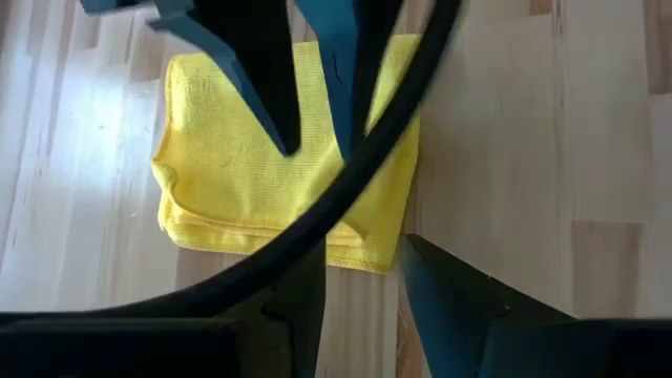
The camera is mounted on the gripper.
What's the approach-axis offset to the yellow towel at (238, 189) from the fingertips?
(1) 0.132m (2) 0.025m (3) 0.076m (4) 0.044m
(1)
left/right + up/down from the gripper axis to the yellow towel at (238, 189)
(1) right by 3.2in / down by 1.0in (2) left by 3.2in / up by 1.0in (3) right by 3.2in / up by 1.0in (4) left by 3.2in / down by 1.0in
(4)
